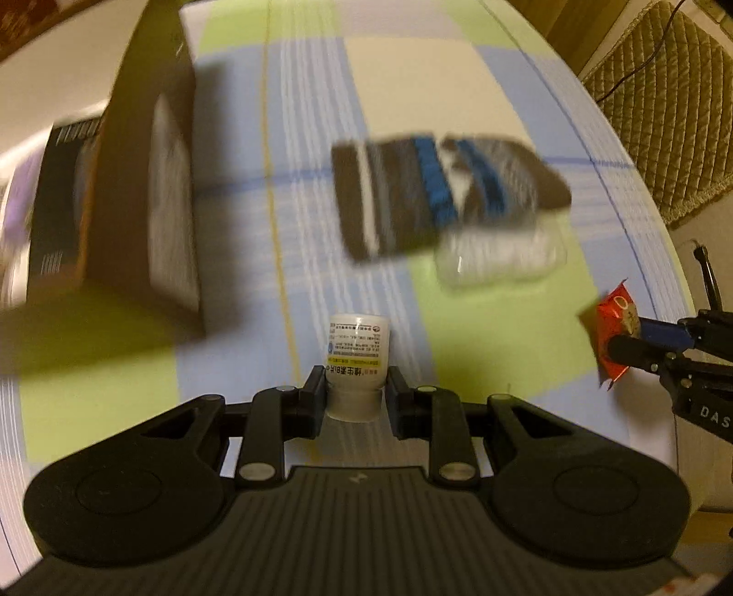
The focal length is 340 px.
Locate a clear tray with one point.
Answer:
(500, 257)

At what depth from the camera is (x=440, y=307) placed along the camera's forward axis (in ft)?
0.649

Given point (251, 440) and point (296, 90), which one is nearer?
point (251, 440)

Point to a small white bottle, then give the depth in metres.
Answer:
[355,362], 0.136 metres

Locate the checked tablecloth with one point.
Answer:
(457,91)

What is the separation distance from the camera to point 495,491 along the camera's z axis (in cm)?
5.1

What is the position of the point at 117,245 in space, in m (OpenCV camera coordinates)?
(-0.072, -0.014, 0.083)

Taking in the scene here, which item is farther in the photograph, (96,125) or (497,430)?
(96,125)

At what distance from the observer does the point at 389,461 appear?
16.8 cm

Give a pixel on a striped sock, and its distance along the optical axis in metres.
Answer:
(439, 192), 0.176 metres

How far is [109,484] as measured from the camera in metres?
0.045

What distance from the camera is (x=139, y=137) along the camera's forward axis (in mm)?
104

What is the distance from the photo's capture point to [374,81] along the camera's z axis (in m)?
0.250

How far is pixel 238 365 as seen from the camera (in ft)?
0.576

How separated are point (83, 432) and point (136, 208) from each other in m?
0.157

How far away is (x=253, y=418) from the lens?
8.1 cm

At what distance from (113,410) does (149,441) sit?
0.141m

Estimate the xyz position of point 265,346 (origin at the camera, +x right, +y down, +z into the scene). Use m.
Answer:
(-0.050, 0.030, 0.181)

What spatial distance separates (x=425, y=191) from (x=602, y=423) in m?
0.201

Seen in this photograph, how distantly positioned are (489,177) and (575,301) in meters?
0.117
